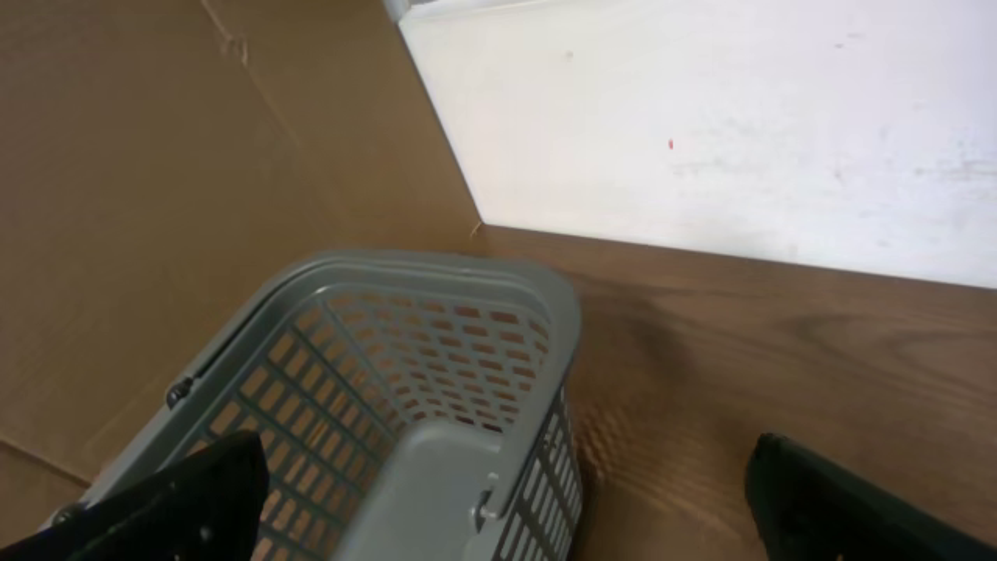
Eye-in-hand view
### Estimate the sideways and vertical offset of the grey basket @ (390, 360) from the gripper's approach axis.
Left: 11.6 cm, down: 23.2 cm

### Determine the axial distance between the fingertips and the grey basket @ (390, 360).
36.3 cm

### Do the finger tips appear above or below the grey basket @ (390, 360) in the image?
Below

